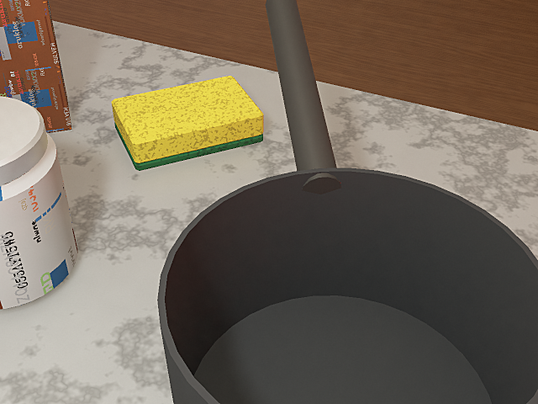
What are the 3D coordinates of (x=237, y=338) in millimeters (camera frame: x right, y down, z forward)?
(-18, 77, 390)

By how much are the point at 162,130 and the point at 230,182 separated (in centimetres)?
6.4

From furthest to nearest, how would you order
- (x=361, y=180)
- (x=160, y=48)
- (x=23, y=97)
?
(x=160, y=48), (x=23, y=97), (x=361, y=180)

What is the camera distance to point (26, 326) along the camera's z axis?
40.0cm

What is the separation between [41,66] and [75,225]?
0.134 m

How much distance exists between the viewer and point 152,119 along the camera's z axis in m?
0.525

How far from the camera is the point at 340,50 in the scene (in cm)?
239.8

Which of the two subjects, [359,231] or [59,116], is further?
[59,116]

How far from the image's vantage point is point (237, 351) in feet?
1.255

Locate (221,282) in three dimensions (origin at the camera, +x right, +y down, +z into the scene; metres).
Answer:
(-0.025, 0.043, 0.368)

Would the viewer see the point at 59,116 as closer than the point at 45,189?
No

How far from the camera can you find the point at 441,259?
370 mm

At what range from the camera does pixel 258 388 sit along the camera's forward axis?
0.364 meters

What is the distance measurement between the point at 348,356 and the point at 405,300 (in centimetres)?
5.0

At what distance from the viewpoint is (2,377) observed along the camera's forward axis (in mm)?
372

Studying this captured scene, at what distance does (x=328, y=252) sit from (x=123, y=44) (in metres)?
0.383

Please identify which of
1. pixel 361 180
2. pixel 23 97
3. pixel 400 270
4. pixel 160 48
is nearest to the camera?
pixel 361 180

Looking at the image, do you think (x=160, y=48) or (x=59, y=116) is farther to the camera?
(x=160, y=48)

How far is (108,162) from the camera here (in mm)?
527

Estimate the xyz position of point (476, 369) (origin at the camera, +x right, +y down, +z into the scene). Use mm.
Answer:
(112, 90, 373)

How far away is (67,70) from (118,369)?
35.2 cm

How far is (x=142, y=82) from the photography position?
2.039 ft

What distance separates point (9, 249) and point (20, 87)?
191 millimetres
